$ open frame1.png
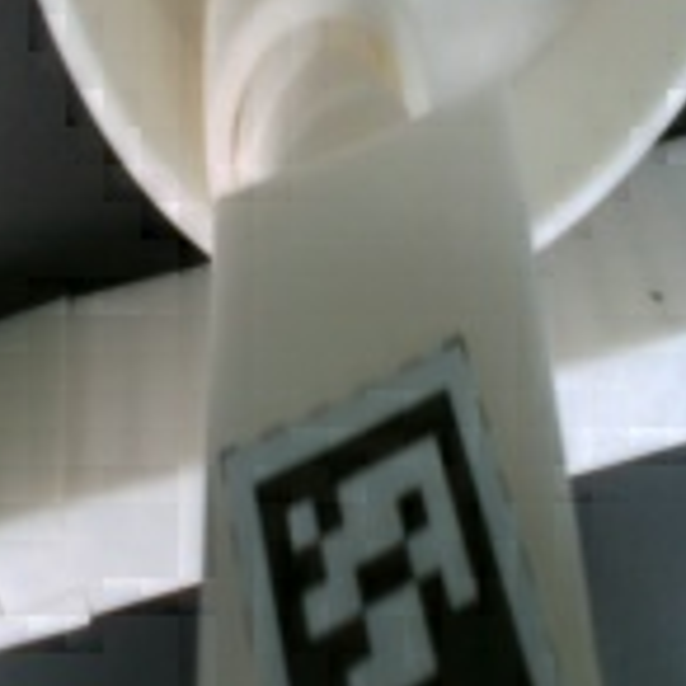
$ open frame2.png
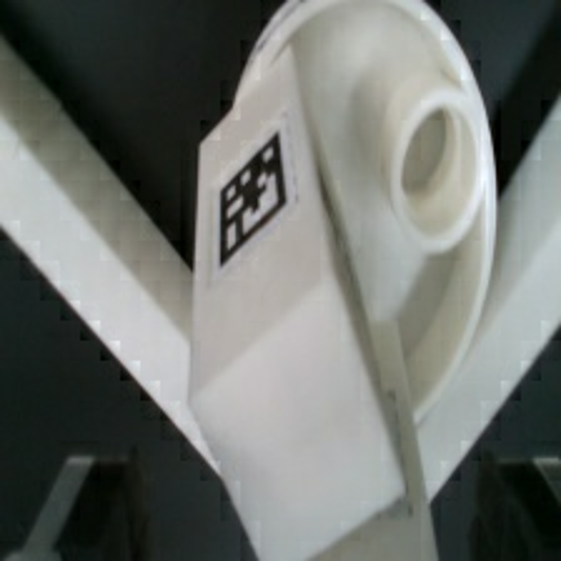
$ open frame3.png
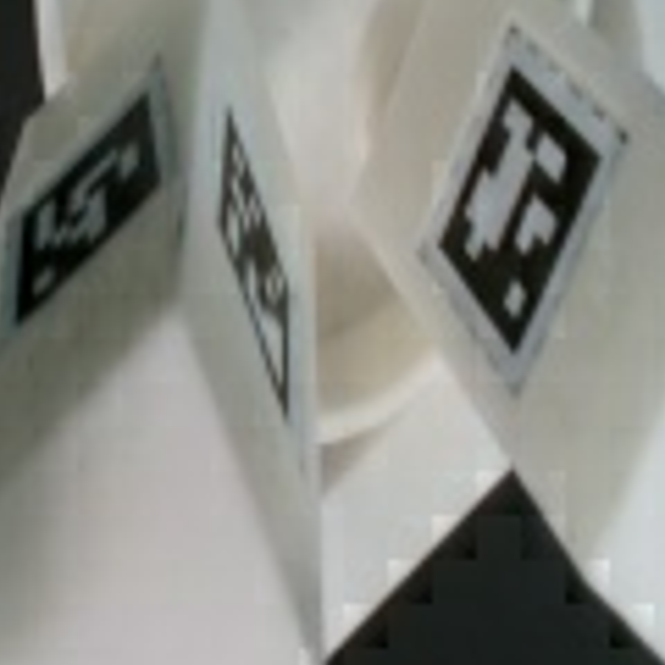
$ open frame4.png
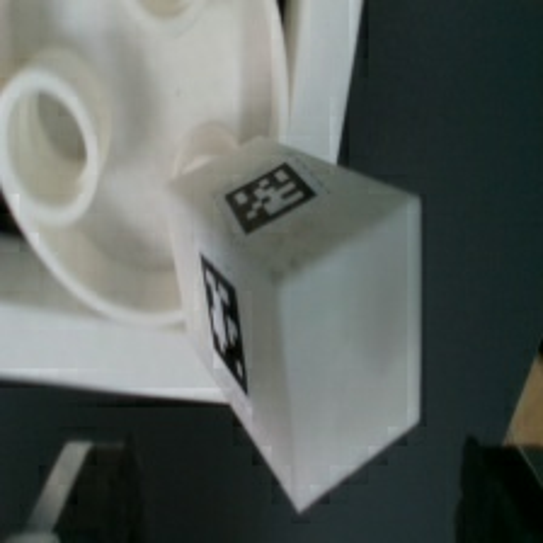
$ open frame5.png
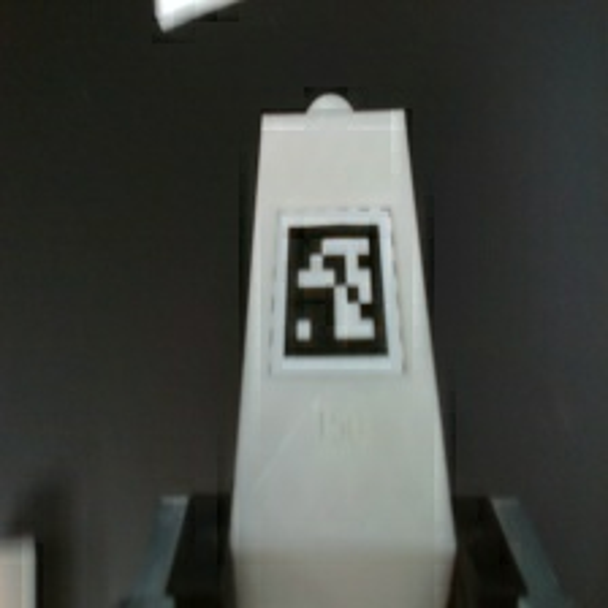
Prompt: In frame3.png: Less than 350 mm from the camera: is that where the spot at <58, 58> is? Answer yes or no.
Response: Yes

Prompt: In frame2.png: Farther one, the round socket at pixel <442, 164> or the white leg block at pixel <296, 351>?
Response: The farther one is the round socket.

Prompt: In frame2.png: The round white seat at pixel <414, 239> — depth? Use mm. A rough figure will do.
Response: It's 140 mm away.

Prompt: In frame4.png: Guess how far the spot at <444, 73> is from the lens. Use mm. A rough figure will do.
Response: Maybe 178 mm.

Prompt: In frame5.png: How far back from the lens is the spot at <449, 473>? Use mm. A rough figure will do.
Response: That's 182 mm.

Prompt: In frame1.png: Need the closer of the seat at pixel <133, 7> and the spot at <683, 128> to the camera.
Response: The seat at pixel <133, 7>.

